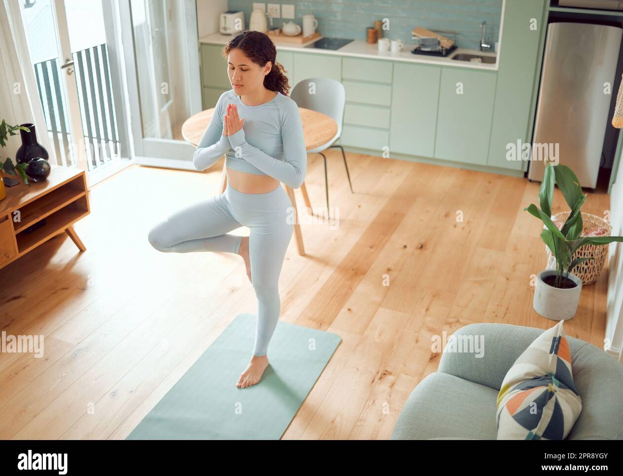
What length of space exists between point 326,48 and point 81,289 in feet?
9.78

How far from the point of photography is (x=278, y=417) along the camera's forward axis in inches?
107

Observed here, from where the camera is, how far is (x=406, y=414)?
2.14 meters

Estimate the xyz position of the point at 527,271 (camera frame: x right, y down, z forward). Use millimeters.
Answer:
(1303, 202, 3858)

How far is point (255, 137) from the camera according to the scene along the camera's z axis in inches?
99.1

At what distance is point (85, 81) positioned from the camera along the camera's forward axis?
5.36 metres

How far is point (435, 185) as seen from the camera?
5.02m

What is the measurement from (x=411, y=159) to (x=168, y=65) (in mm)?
2155

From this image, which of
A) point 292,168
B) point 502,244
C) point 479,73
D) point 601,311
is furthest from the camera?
point 479,73

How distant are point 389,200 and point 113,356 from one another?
245 cm

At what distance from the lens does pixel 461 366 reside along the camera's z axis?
2.34m

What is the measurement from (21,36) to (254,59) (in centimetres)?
218

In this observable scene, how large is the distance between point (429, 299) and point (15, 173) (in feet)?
8.22

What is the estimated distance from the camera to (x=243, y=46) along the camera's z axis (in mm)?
2382

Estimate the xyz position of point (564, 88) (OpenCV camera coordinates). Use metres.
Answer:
(1.84, -1.09, 4.66)

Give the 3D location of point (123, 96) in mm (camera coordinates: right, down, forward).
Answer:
(-1548, -1164, 5268)

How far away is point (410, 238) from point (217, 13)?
9.83 ft

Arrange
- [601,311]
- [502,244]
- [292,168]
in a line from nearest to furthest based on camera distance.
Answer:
[292,168] → [601,311] → [502,244]

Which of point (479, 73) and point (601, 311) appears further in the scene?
point (479, 73)

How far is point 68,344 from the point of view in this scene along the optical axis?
315 centimetres

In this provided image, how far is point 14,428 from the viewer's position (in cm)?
262

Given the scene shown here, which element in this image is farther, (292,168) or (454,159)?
(454,159)

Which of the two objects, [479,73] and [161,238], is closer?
[161,238]
